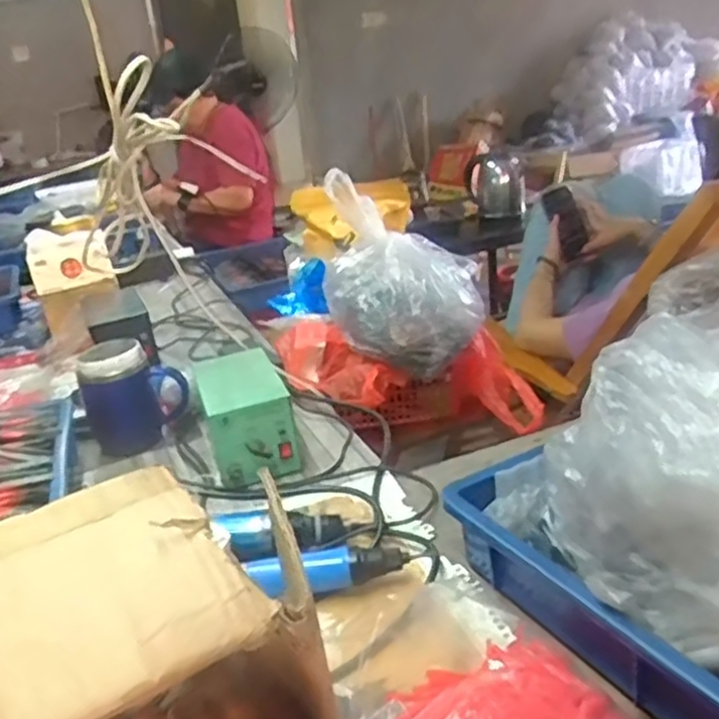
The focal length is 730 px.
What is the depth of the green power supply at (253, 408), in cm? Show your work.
Edge pixels: (224, 355), (254, 483)
Real size ≈ 15.5 cm
Size in pixels = √((254 − 224)² + (483 − 355)²) = 131 px
Depth = focal length × real size ÷ size in pixels = 730 × 15.5 ÷ 131 = 86.4 cm
